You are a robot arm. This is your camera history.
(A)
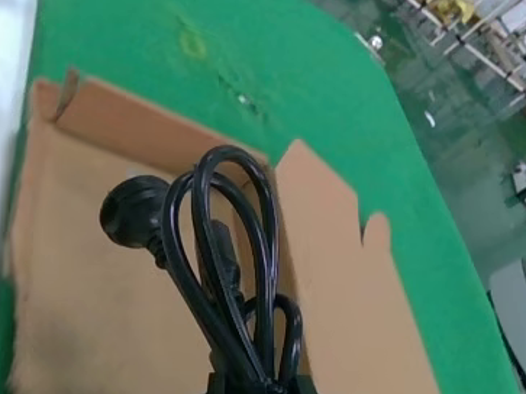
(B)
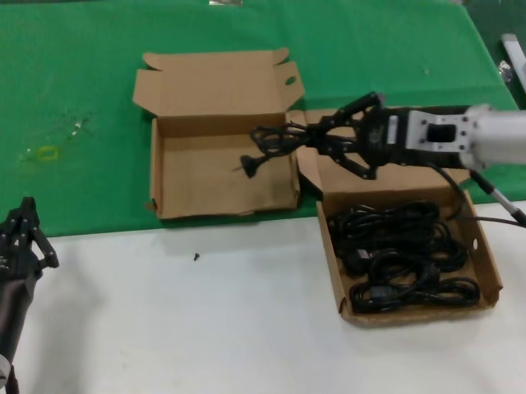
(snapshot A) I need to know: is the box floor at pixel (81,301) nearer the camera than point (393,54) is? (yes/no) Yes.
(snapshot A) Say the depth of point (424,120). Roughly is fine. Roughly 143 in.
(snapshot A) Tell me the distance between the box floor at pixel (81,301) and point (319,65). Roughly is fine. 23 in
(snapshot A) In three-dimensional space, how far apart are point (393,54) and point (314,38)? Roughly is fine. That's roughly 132 in.
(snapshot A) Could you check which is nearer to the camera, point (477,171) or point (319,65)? The nearer one is point (319,65).
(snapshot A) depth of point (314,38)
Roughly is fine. 34 in, roughly.
